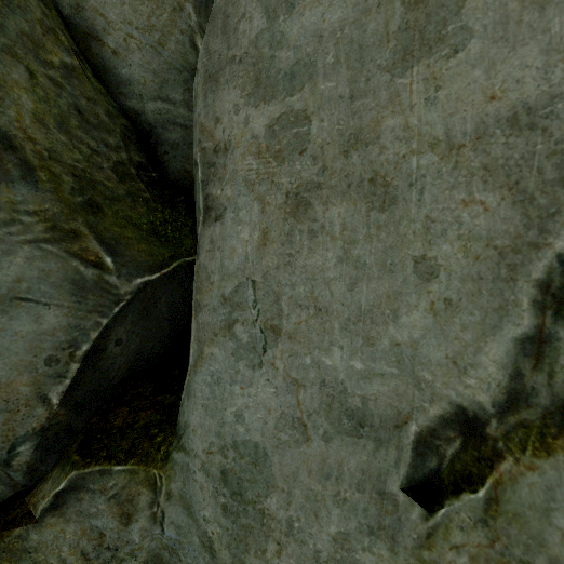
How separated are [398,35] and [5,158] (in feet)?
5.16

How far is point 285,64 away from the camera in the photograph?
1.11m

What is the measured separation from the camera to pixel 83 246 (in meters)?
1.59

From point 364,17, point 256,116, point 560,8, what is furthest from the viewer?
point 256,116

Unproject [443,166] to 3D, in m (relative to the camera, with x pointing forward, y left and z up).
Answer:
(0.87, -0.43, 0.30)

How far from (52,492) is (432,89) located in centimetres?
187

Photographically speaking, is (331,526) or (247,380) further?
(247,380)

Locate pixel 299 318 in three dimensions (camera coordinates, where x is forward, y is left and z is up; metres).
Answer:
(1.10, -0.06, -0.11)

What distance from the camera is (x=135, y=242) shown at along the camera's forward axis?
5.93ft

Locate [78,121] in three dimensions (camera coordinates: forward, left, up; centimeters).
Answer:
(188, 107, 86)

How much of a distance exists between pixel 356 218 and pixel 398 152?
0.21 metres

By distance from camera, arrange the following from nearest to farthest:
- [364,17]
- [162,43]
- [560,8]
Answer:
[560,8] → [364,17] → [162,43]

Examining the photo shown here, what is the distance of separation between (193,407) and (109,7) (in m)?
2.43

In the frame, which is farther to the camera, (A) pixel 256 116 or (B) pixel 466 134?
(A) pixel 256 116

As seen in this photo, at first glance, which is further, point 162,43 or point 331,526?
point 162,43

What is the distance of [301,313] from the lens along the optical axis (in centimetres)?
110

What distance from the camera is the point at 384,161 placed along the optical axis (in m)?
0.95

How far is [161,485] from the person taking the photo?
134 cm

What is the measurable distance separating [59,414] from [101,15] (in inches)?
89.9

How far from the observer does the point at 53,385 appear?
154 cm

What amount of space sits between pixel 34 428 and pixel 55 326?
0.43 m

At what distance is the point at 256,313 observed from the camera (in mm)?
1179

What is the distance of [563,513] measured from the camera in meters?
0.72
